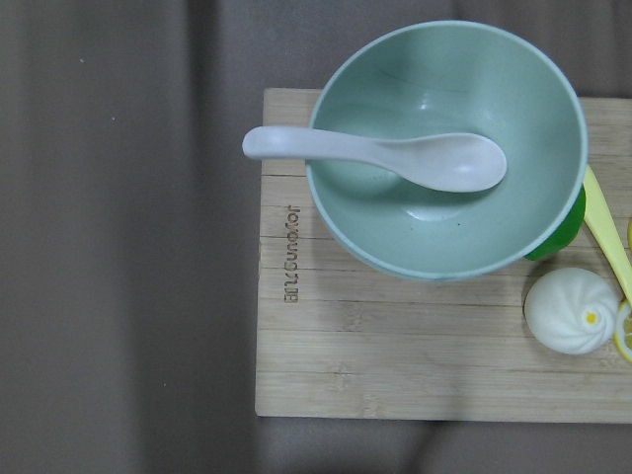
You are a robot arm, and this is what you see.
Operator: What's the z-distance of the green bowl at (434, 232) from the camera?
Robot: about 263 mm
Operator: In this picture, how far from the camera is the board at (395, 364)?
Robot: about 328 mm
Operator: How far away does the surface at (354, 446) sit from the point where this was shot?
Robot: about 343 mm
